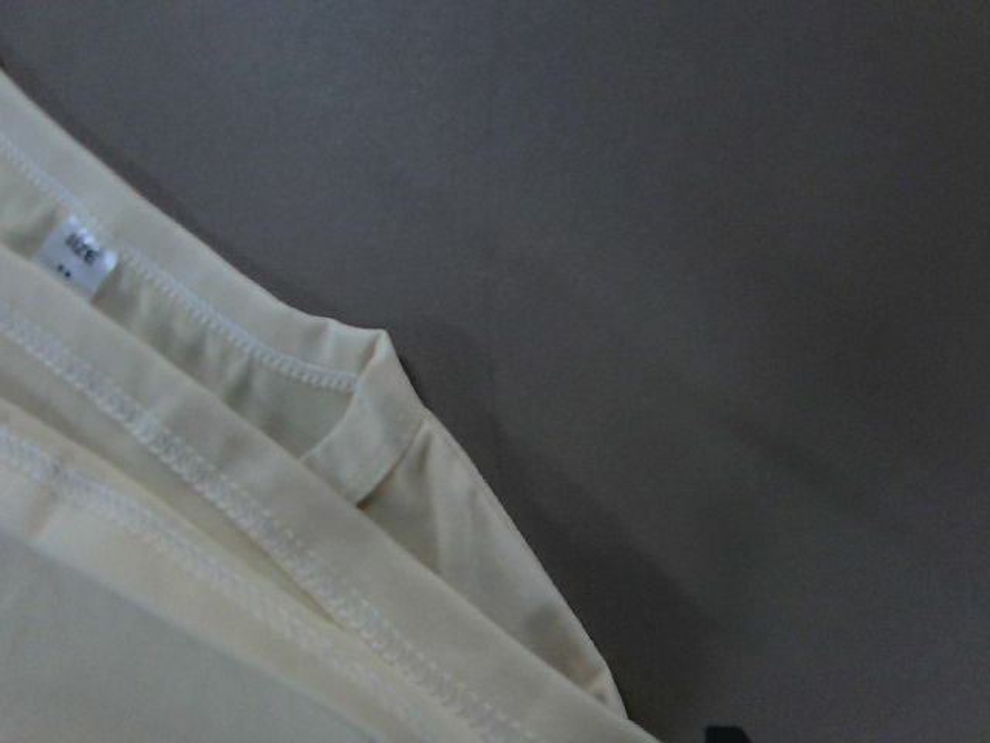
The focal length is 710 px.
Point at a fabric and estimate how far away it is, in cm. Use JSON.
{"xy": [249, 434], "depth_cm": 17.2}
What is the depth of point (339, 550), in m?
0.169
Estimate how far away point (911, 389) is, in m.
0.165
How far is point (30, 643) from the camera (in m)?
0.173
